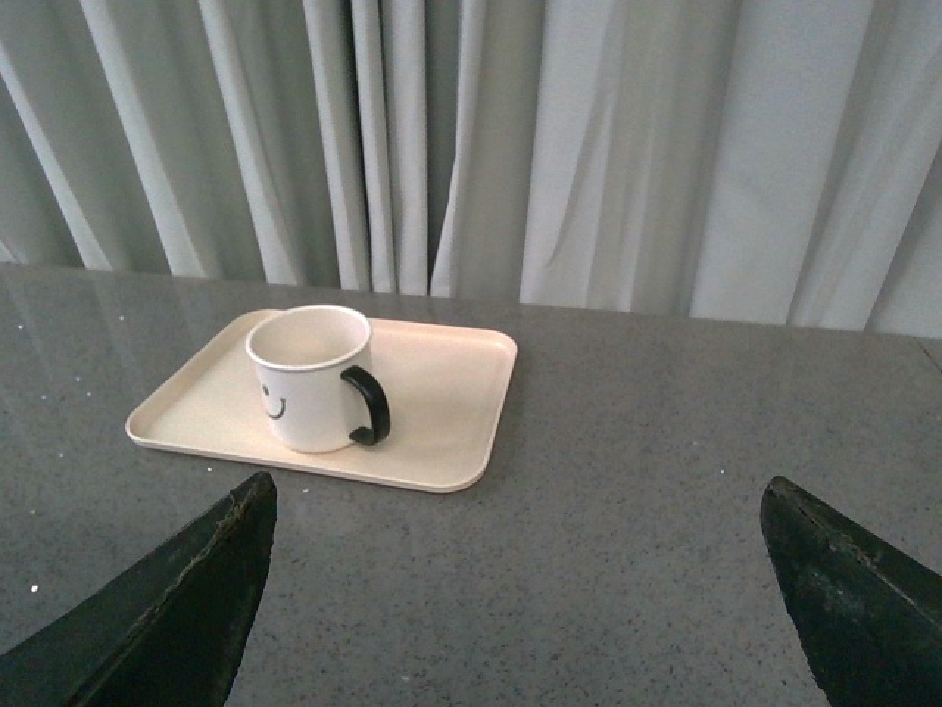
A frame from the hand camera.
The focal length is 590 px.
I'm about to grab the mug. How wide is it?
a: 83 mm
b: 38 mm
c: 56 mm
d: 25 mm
a: 83 mm
